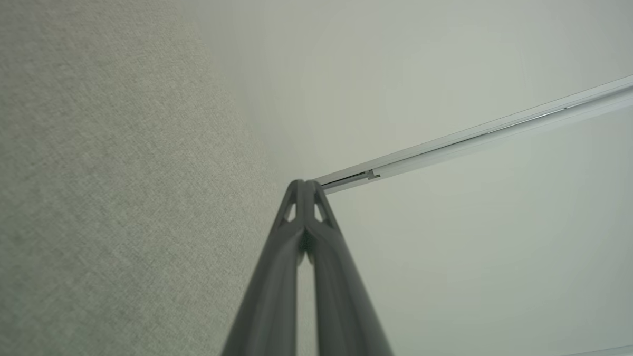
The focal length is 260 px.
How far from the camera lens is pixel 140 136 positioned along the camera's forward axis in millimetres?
193

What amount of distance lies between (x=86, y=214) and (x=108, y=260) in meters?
0.029

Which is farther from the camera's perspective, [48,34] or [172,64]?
[172,64]

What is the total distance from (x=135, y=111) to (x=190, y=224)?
100 millimetres

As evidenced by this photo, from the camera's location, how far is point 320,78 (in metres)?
0.578

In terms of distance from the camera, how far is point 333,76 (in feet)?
1.879

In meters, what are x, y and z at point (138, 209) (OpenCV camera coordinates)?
(-0.121, 0.021, 0.173)

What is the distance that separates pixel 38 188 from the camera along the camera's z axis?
0.126m

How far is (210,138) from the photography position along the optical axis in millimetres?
278

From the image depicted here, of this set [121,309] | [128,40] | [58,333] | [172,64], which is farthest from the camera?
[172,64]

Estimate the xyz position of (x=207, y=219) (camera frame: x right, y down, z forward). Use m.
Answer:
(-0.097, 0.036, 0.230)

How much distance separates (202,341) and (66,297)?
99 mm

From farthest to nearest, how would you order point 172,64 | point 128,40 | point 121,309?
point 172,64, point 128,40, point 121,309

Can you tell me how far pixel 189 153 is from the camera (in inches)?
9.34

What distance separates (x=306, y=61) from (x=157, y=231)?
49.1 cm

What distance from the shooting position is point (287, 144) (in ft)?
2.168

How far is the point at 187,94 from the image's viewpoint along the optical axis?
10.49 inches

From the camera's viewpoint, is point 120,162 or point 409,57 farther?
point 409,57

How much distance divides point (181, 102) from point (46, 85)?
116mm

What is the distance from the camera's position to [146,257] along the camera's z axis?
0.553 ft

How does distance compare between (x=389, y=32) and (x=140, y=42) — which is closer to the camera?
(x=140, y=42)

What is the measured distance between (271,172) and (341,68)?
310 mm

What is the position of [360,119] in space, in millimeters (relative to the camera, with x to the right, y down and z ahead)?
(104, -138, 610)
